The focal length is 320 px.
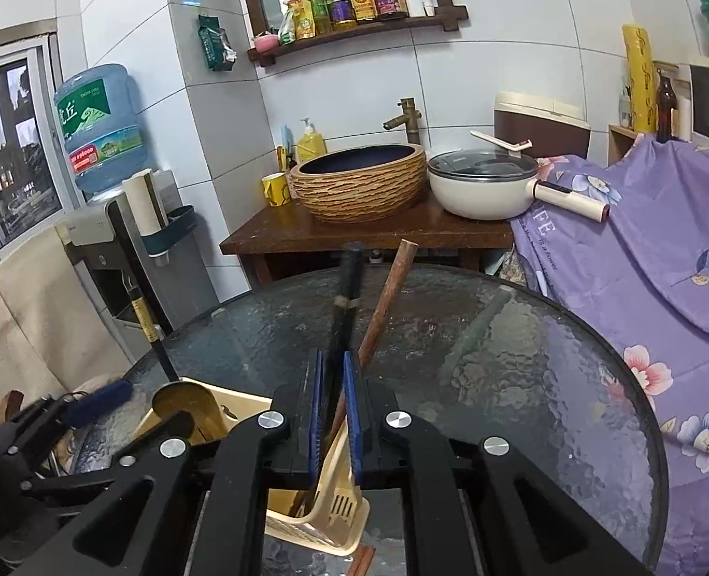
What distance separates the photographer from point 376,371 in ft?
1.310

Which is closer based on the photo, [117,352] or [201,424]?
[201,424]

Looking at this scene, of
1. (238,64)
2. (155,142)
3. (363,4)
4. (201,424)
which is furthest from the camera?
(238,64)

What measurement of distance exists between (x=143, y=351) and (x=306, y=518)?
1.139 m

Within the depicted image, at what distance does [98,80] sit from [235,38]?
0.526 meters

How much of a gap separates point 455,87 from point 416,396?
0.966 meters

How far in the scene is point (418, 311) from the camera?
0.486 meters

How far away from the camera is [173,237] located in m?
0.782

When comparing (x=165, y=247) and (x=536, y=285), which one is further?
(x=165, y=247)

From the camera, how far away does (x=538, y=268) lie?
610mm

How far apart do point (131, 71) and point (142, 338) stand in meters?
0.920

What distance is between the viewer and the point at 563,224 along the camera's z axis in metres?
0.579

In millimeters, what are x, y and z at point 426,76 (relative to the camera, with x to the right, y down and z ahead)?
(250, -687, 866)

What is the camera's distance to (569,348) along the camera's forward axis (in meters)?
0.353

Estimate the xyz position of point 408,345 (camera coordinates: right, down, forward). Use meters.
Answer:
(0.074, 0.079, 0.429)

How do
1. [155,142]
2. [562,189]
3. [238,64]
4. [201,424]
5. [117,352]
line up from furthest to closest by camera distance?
[117,352]
[238,64]
[155,142]
[562,189]
[201,424]

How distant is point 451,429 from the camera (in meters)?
0.309

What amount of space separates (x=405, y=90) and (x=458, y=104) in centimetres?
18.5

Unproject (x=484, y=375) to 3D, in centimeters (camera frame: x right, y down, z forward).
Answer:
(16.1, 10.7, 35.9)

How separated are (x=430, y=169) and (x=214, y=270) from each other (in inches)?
30.81

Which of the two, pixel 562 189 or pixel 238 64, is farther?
pixel 238 64

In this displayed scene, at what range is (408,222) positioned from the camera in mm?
761

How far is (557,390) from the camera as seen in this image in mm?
309
